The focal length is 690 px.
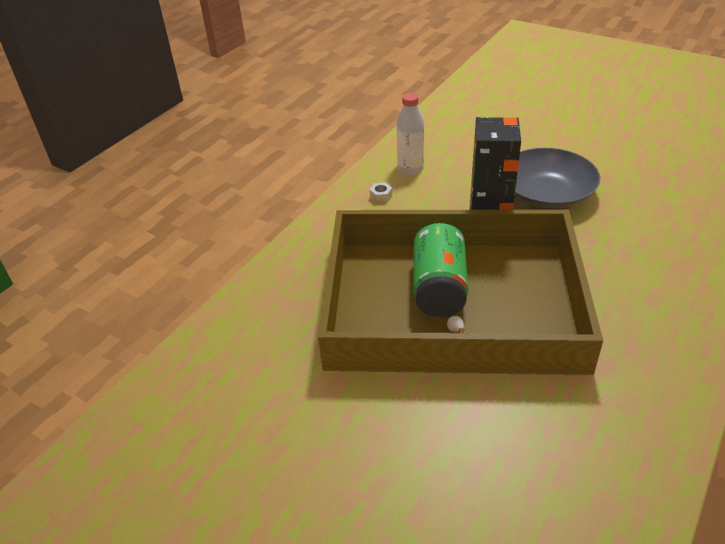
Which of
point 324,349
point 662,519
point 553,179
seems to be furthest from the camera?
point 553,179

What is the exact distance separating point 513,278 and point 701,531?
29.77 inches

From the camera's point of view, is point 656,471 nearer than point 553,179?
Yes

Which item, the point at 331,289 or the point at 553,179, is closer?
the point at 331,289

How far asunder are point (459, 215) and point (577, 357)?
13.03 inches

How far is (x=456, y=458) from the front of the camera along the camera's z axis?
0.92 meters

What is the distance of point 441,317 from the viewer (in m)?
1.10

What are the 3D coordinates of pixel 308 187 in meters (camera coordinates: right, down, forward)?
(-0.191, -0.300, 2.440)

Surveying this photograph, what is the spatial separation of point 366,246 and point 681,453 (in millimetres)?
605

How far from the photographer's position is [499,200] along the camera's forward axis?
119.5cm

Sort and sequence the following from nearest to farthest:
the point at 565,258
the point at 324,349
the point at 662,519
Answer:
the point at 662,519
the point at 324,349
the point at 565,258

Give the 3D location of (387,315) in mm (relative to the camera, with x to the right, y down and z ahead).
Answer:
(40, 70, 1115)

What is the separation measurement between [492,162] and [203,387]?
0.59m

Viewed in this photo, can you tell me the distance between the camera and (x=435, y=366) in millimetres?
1017

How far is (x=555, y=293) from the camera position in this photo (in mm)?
1133

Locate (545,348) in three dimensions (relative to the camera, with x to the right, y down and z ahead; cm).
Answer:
(25.9, 10.8, 97.6)

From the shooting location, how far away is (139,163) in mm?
2609

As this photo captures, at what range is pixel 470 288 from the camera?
1.15 metres

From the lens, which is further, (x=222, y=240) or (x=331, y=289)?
(x=222, y=240)

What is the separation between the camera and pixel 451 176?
1399 millimetres

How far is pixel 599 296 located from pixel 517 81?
0.76 metres

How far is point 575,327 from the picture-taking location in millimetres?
1074

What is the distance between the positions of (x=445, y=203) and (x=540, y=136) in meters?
0.32
